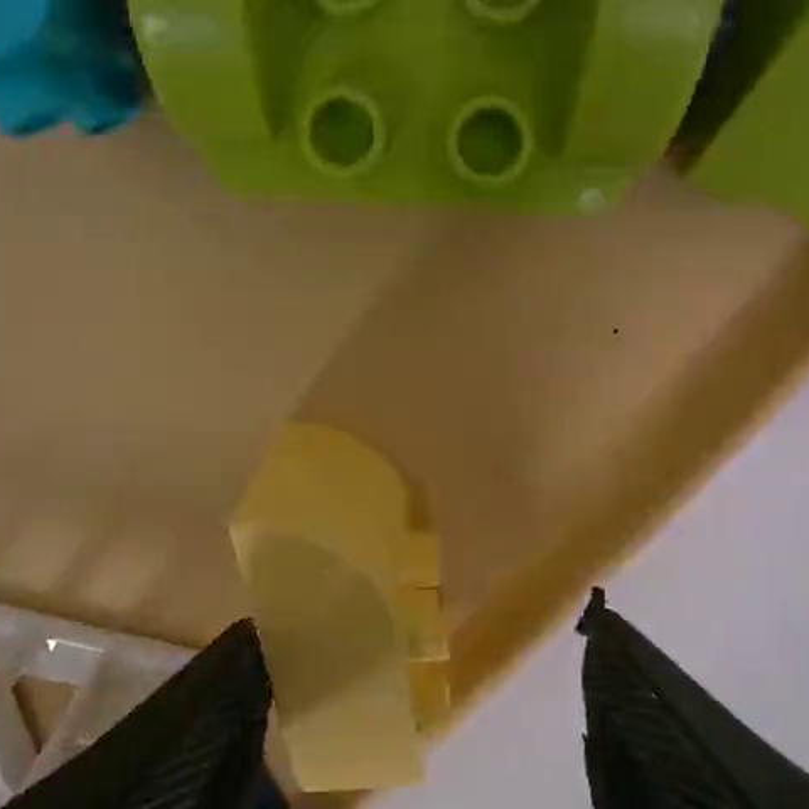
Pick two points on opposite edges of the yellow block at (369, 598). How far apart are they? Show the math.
Actual size ≈ 2.7 cm
Endpoints: (258, 627), (439, 581)
Apparent size = √((439 - 258)² + (627 - 581)²) = 187 px
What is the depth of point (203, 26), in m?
0.062
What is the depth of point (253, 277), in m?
0.101
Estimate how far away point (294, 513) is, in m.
0.083
